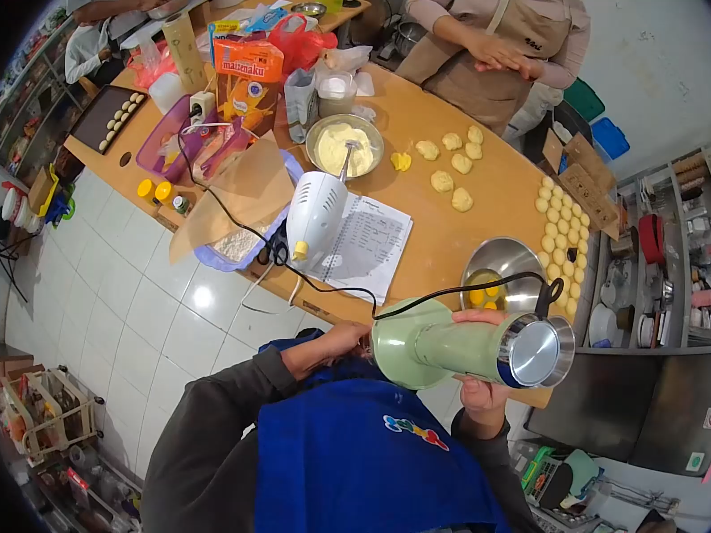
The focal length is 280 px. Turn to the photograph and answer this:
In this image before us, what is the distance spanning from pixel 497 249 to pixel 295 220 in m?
0.42

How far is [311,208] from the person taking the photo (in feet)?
1.32

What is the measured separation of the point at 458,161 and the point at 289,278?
51.8 centimetres

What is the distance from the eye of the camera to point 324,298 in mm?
561

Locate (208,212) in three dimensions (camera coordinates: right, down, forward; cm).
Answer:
(-30.0, -10.9, 49.2)

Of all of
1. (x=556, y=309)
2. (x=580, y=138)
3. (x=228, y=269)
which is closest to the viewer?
(x=228, y=269)

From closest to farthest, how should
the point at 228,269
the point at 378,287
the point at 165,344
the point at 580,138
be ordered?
the point at 228,269 < the point at 378,287 < the point at 580,138 < the point at 165,344

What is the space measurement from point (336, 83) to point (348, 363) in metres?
0.59

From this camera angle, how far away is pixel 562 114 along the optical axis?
1.75 m

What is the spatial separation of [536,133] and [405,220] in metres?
2.15

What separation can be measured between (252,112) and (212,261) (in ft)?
1.04

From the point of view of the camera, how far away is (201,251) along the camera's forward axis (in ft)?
1.52

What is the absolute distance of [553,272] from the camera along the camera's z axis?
0.67 m

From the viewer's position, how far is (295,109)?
20.46 inches

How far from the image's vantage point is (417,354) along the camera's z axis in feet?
1.04

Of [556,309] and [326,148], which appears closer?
[326,148]

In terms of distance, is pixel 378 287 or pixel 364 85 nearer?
pixel 378 287

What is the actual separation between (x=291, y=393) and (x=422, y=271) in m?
0.39

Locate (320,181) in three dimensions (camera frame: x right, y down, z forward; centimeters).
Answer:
(-5.4, -12.8, 40.0)

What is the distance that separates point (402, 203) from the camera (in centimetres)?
62.7

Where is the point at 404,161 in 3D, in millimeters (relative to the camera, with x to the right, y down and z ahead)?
(118, -263, 641)

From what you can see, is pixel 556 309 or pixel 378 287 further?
pixel 556 309

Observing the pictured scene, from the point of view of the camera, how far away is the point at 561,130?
151.0 centimetres
